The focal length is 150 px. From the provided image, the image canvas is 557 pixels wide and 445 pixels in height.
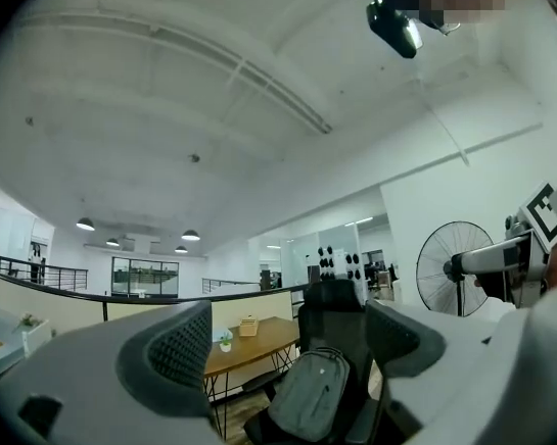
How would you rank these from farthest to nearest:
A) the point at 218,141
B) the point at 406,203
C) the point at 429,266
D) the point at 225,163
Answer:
the point at 225,163 > the point at 218,141 > the point at 406,203 > the point at 429,266

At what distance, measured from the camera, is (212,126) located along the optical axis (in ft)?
7.58

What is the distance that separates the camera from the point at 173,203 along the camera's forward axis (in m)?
4.49

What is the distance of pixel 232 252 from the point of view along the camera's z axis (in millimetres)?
5097

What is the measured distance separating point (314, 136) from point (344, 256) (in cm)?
303.1

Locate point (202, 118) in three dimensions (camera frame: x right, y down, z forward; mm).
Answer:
(-1273, -1713, 2173)

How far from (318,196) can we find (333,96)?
153.0 cm

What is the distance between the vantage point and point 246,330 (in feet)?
3.46

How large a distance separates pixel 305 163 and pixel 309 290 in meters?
2.36

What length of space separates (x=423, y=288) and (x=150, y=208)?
6.67m

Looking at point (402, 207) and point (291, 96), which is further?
point (291, 96)

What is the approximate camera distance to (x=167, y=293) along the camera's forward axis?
210.19 inches

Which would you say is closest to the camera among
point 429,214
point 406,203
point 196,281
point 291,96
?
point 429,214

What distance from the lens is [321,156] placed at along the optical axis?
2.42 meters

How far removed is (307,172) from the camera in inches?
103.03

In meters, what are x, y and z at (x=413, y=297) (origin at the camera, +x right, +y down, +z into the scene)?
(1.407, 0.794, 1.171)

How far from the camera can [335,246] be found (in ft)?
13.45

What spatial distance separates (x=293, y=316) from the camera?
1781 mm

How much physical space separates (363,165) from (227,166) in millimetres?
2881

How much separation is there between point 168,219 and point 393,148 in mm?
6956

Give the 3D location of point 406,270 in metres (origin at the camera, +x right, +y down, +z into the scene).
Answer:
(1.362, 0.521, 1.292)

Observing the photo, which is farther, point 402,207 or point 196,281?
point 196,281

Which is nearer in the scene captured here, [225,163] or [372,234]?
[225,163]
